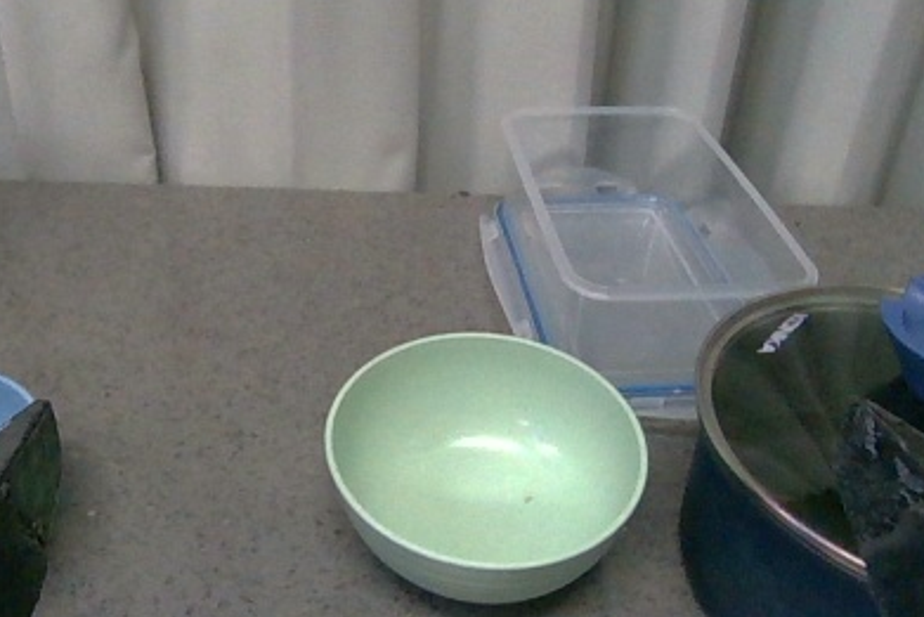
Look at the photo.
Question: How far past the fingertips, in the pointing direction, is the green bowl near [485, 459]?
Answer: 24.9 cm.

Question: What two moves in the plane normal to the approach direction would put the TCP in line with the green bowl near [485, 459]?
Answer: Right by 5.3 cm and down by 25.2 cm.

